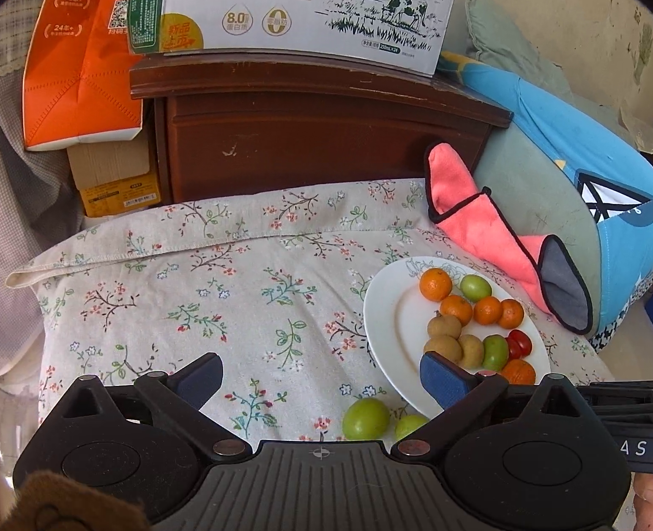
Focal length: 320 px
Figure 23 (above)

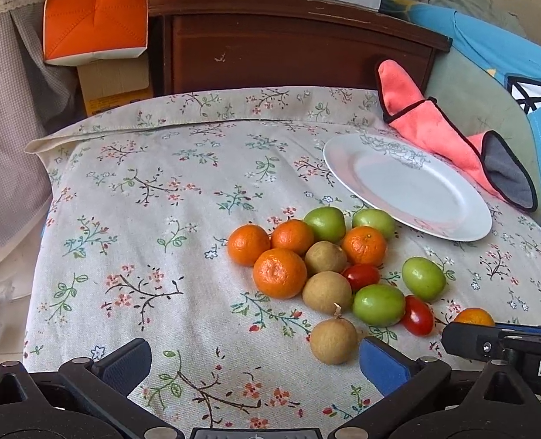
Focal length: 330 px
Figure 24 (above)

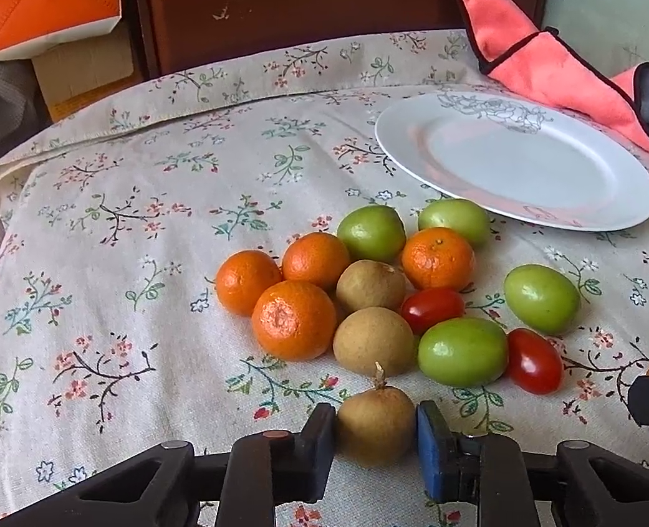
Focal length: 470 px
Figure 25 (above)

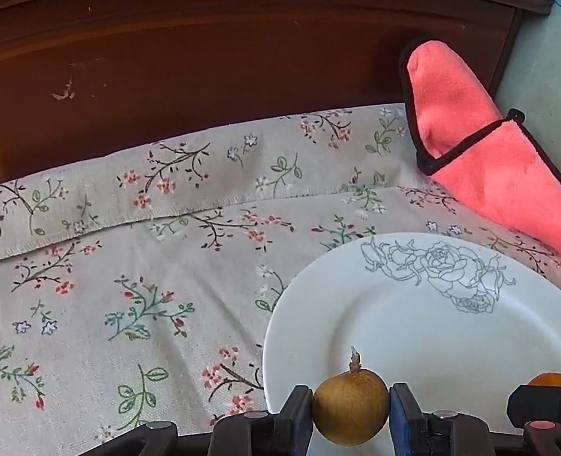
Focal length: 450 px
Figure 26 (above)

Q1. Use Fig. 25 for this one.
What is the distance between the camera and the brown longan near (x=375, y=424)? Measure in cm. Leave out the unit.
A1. 14.2

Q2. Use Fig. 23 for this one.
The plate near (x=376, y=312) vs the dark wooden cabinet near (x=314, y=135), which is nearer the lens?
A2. plate

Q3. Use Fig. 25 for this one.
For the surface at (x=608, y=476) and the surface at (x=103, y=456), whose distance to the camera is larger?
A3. surface at (x=103, y=456)

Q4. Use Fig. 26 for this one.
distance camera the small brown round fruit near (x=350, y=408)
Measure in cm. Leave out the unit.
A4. 13.0

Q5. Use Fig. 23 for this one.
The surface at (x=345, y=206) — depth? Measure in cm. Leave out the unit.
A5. 35.8

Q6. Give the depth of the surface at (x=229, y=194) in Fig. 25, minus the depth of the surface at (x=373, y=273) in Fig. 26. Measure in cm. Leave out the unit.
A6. 4.3

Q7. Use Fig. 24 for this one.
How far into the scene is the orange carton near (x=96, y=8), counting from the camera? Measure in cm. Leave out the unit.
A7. 37.1

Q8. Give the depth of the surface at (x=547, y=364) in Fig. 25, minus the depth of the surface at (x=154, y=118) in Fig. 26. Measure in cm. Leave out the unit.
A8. -13.2

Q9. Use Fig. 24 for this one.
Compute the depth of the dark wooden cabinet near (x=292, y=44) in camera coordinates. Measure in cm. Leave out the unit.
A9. 41.9

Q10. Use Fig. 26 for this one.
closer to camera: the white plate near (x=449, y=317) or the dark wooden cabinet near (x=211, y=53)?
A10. white plate

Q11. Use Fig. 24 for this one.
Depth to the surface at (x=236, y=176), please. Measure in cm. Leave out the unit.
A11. 31.6

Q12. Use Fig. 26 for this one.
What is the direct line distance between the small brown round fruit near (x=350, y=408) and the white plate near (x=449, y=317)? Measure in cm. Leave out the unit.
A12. 12.4

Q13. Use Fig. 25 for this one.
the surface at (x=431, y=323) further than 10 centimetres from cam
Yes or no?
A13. yes

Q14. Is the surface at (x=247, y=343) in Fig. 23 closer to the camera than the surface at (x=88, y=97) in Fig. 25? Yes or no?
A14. yes

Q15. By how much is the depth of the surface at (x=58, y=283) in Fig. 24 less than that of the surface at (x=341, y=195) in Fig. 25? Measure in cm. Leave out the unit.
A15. 7.6

